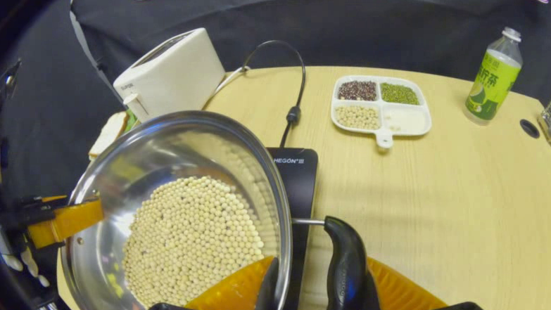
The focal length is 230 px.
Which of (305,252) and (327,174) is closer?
(305,252)

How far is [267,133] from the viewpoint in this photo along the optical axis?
1.194 ft

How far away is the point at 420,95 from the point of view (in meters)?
0.326

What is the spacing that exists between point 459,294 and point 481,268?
47mm

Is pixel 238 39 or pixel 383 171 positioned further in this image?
pixel 238 39

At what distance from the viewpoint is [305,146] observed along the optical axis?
1.075 ft

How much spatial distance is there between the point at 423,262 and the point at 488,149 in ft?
0.791

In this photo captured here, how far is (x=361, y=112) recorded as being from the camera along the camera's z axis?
0.330 meters

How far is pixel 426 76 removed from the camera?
0.387 m

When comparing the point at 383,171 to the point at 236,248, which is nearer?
the point at 236,248

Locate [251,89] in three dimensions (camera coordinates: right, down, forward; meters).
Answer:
(-0.054, -0.157, 0.464)

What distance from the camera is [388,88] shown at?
0.360 metres

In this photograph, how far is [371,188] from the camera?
0.262 meters

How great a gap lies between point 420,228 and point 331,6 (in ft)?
1.783

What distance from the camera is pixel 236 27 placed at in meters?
0.506

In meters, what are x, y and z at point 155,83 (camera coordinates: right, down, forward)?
(-0.201, -0.135, 0.319)

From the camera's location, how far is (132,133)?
0.220 m

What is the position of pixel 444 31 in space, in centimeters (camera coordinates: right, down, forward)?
(39.6, -37.3, 36.8)

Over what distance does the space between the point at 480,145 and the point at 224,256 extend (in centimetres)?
39.8

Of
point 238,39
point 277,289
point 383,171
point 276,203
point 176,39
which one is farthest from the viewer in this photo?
point 238,39

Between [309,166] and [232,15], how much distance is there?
0.515 meters

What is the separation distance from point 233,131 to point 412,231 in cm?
22.5

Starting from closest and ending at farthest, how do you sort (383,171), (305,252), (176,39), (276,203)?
(276,203)
(305,252)
(383,171)
(176,39)
